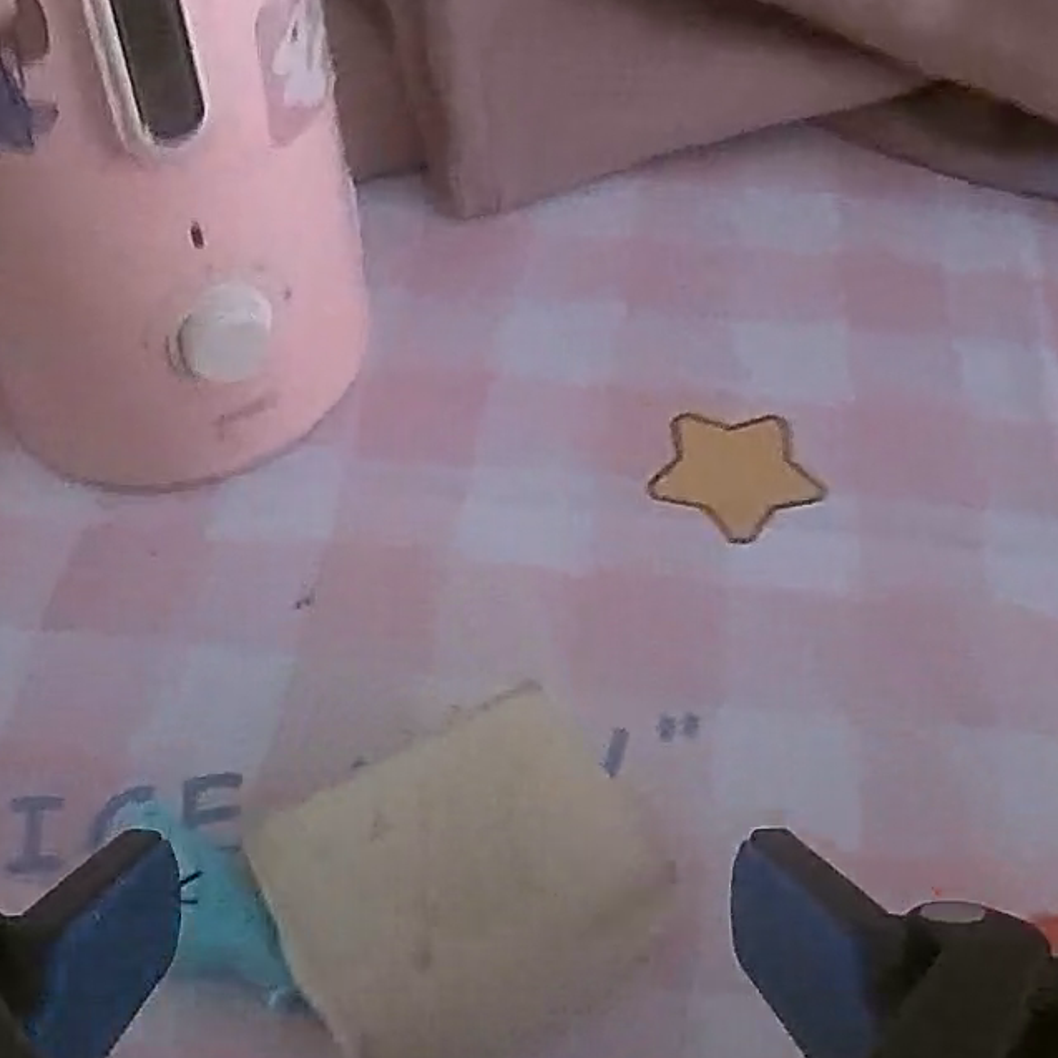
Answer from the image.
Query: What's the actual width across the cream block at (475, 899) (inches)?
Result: ~2.2 in
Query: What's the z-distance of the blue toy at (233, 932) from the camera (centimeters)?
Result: ~19.2 cm
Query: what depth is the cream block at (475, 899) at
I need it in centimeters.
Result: ~17.1 cm
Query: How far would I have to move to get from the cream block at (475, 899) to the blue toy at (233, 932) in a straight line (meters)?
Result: ~0.046 m
